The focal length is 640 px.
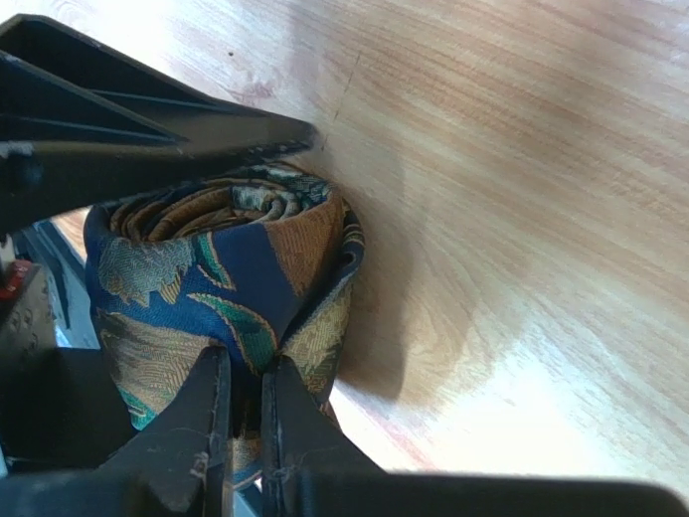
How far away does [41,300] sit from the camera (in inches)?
7.72

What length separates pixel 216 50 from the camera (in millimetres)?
198

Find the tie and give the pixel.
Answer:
(224, 266)

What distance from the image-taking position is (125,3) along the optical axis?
9.27 inches

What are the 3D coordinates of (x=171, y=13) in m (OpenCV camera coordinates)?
(-0.058, -0.081, 0.211)

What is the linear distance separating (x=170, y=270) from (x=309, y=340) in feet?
0.118

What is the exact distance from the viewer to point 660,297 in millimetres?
116

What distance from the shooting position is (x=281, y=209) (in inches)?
6.10

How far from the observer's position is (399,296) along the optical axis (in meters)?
0.172

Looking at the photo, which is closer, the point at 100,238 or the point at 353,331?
the point at 100,238

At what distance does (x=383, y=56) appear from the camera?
14.6 cm

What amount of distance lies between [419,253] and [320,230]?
0.083 ft

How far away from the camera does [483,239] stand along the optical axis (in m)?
0.142

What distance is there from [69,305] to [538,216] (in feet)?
1.489

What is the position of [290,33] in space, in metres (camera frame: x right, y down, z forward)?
(-0.014, -0.058, 0.168)

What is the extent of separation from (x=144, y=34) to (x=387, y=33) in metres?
0.127

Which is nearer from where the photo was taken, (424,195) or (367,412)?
(424,195)

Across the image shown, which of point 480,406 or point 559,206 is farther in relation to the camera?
point 480,406
